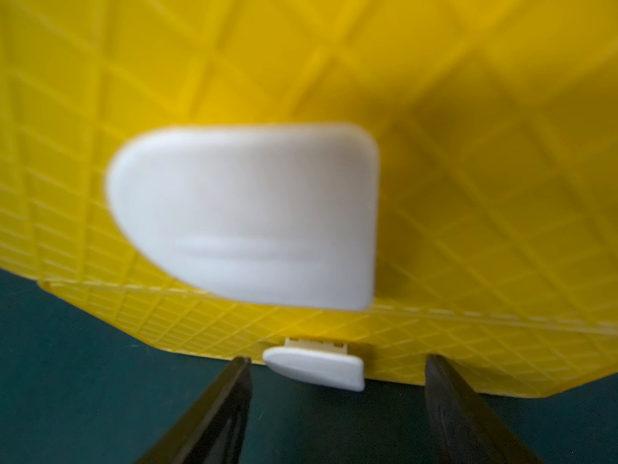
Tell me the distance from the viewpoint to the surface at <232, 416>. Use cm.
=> 9.2 cm
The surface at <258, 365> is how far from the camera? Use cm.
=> 13.9 cm
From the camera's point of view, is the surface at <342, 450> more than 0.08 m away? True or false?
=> true
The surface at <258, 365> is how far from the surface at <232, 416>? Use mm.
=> 48 mm
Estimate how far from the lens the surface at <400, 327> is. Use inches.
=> 3.3 in
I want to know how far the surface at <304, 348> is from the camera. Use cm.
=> 10.1 cm
